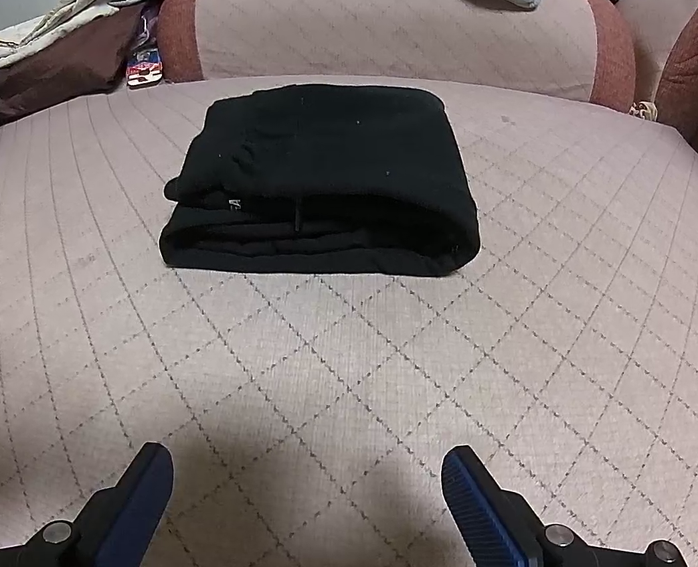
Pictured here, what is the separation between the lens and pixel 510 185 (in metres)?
0.312

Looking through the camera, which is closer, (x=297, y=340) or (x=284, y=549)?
(x=284, y=549)

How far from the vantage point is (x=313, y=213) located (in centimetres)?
22.3

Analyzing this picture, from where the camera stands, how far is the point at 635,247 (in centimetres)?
26.4

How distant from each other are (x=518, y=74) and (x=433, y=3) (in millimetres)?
159

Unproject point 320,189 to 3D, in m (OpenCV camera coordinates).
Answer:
(-0.014, -0.048, 0.206)

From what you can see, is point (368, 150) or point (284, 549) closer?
point (284, 549)

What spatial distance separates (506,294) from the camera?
0.229 m

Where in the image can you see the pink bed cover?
(613, 345)

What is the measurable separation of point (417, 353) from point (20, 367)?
0.230 metres

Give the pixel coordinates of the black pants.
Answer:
(323, 181)

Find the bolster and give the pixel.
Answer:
[379, 31]

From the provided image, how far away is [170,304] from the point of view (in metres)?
0.222

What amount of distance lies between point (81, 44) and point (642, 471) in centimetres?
81.3

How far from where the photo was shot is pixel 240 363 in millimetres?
193

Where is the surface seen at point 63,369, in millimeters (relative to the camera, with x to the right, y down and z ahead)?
(-158, 44, 185)

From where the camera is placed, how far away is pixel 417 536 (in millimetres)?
135

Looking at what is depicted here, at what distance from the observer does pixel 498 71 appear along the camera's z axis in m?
0.528

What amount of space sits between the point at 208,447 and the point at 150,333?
0.080 meters

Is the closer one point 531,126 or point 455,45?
point 531,126
